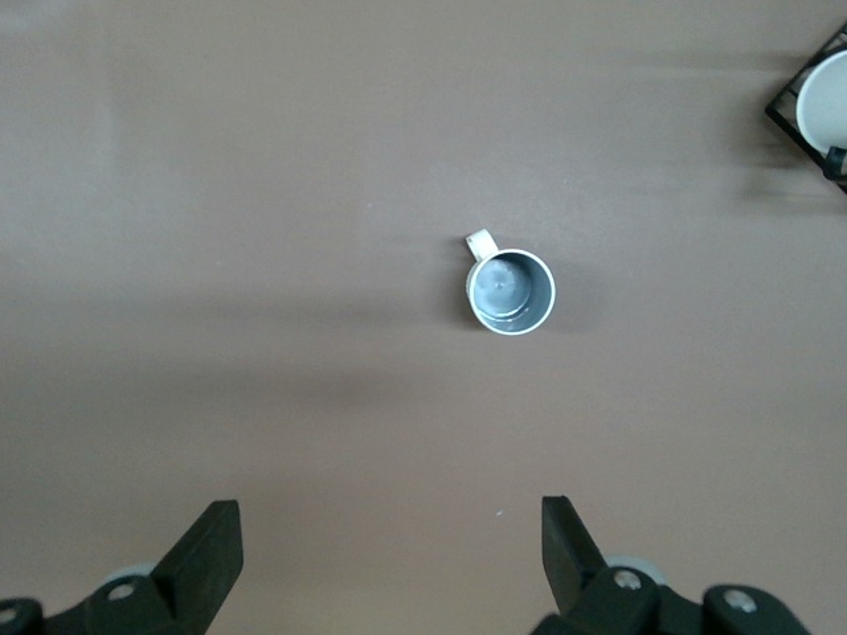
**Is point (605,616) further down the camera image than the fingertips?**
Yes

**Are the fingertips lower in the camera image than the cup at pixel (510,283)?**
Yes

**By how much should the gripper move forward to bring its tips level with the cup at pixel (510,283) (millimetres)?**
Roughly 417 mm

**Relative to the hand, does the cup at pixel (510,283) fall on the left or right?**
Right

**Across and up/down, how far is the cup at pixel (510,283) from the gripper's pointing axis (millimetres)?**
108 mm to the right and 52 mm up

